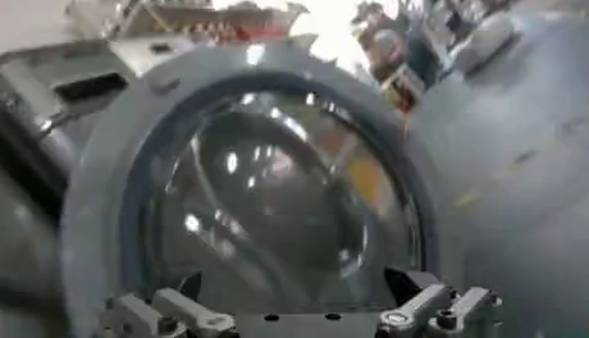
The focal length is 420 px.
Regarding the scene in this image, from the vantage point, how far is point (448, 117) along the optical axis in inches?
142.11

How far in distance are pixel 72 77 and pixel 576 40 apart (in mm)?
2761

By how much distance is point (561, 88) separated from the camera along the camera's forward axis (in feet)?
6.662

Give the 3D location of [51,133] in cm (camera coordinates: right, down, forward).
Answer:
(-32.8, -4.7, 55.7)

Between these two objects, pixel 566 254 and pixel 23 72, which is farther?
pixel 566 254

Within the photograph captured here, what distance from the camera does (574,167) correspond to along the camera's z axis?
53.64 inches

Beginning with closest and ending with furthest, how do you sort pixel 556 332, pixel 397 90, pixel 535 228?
pixel 556 332 < pixel 535 228 < pixel 397 90

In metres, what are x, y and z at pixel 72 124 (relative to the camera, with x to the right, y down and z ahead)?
(-0.311, -0.062, 0.579)

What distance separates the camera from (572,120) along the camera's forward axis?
1.643 m

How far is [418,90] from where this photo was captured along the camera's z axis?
5.731 m

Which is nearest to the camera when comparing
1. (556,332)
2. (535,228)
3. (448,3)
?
(556,332)

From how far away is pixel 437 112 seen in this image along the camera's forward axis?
421.2cm

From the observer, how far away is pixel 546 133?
174.4cm

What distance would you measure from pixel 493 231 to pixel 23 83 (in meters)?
1.371

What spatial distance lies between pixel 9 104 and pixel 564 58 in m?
2.698

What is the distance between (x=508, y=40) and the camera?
401.7 cm

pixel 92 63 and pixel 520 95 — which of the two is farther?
pixel 520 95

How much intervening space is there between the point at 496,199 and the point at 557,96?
0.731 metres

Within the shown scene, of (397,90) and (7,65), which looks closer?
(7,65)

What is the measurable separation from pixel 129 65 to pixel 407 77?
547.1 centimetres

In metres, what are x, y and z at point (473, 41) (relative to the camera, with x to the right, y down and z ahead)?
(1.650, -1.178, 3.999)

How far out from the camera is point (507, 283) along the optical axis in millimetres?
1127

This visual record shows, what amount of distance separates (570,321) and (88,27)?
229.5 centimetres
